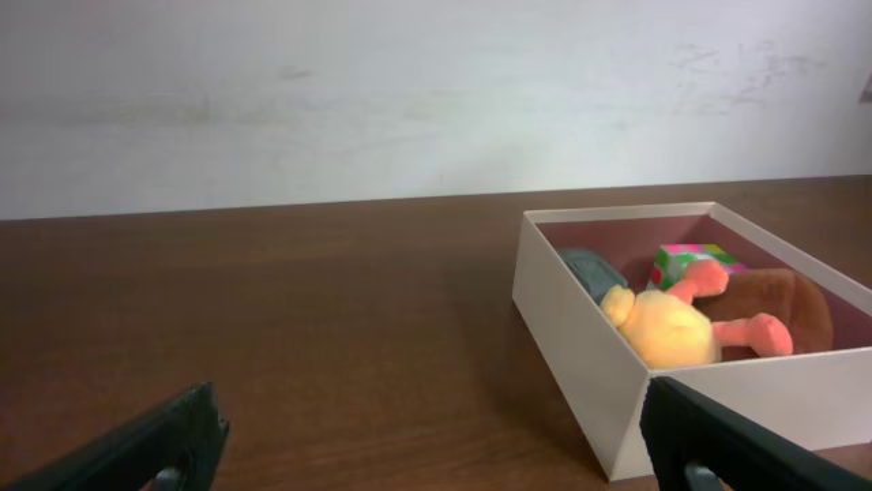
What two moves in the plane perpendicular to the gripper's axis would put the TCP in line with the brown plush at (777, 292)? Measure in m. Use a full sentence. The in-plane displacement from the gripper axis to the brown plush at (777, 292) amounts to 0.233 m to the right and 0.088 m down.
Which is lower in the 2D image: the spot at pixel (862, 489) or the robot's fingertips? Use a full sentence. The spot at pixel (862, 489) is lower in the 2D image.
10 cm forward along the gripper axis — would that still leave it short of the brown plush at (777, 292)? yes
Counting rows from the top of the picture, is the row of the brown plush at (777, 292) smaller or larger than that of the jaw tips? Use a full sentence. The row number is smaller for the brown plush at (777, 292).
